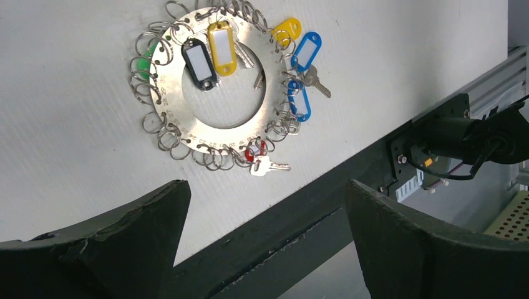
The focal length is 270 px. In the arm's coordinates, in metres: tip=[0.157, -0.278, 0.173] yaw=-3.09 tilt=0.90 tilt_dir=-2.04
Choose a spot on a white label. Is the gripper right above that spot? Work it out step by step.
White label: pixel (195, 53)
Spot straight below the gripper: (189, 154)
Gap right in the image ~ 0.004 m
Gap up in the image ~ 0.095 m
Image right, in the arm's axes = (cos(yaw), sin(yaw)) = (cos(-3.09), sin(-3.09)) = (-0.999, -0.052)
Image up, in the arm's axes = (-sin(yaw), cos(yaw)) = (0.052, -0.999)
Move = gap right * image right + gap up * image up = 0.004 * (-0.999, -0.052) + 0.095 * (0.052, -0.999) = (0.001, -0.095) m
New position = tip + move = (0.157, -0.278) + (0.001, -0.095) = (0.158, -0.373) m
Distance to move = sqrt(0.001**2 + (-0.095)**2) = 0.095 m
Lined up (within 0.02 m)? 0.095 >= 0.02, so no
